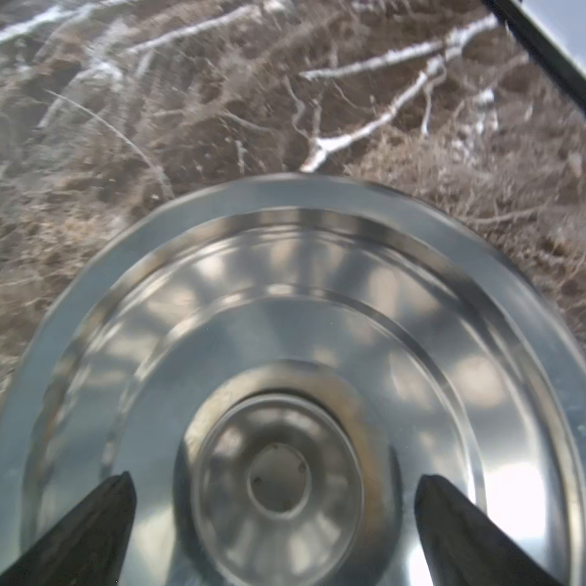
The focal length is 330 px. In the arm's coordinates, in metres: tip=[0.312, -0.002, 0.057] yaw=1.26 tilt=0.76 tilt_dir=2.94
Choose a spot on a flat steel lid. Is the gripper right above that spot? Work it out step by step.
Flat steel lid: pixel (262, 285)
Where the gripper would land: (279, 471)
Offset right in the image: about -0.009 m
Offset up in the image: about 0.071 m
Image right, in the arm's axes = (cos(yaw), sin(yaw)) = (cos(1.26), sin(1.26)) = (0.306, 0.952)
Image up, in the arm's axes = (-sin(yaw), cos(yaw)) = (-0.952, 0.306)
Move = offset right * image right + offset up * image up = -0.009 * (0.306, 0.952) + 0.071 * (-0.952, 0.306) = (-0.070, 0.013) m
Goal = tip + move = (0.312, -0.002) + (-0.070, 0.013) = (0.242, 0.011) m
Length of the move = sqrt((-0.070)^2 + 0.013^2) = 0.071 m
Lined up (within 0.02 m)? 0.071 >= 0.02, so no
